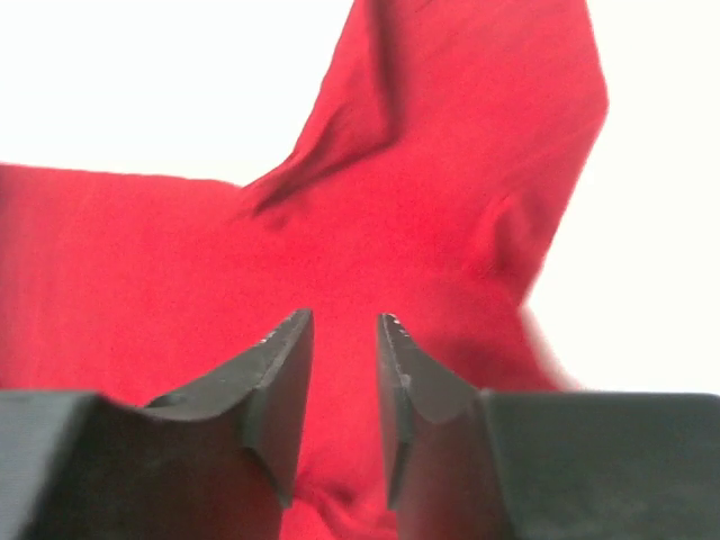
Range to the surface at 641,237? approx. 18.0 cm
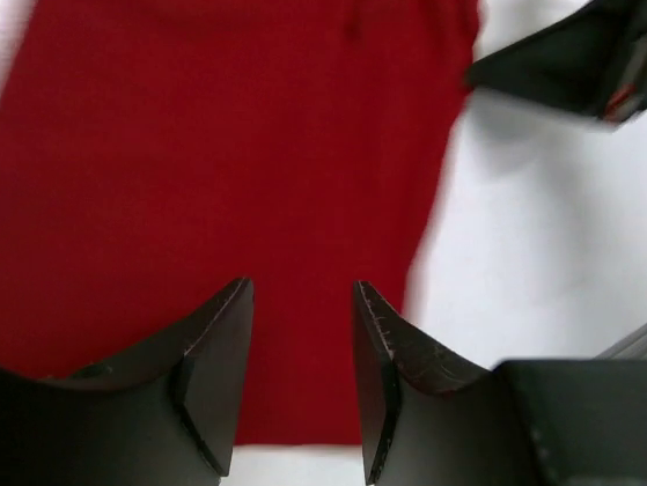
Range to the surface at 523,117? approx. 35.0 cm
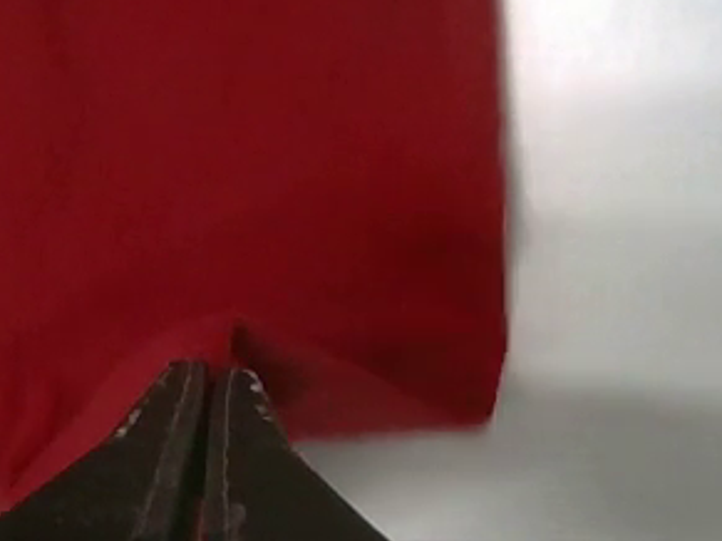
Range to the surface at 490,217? approx. 22.2 cm
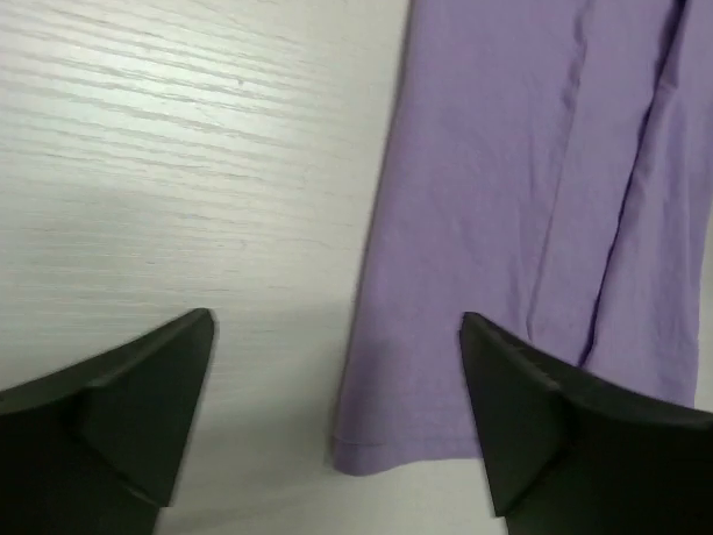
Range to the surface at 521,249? approx. 23.0 cm
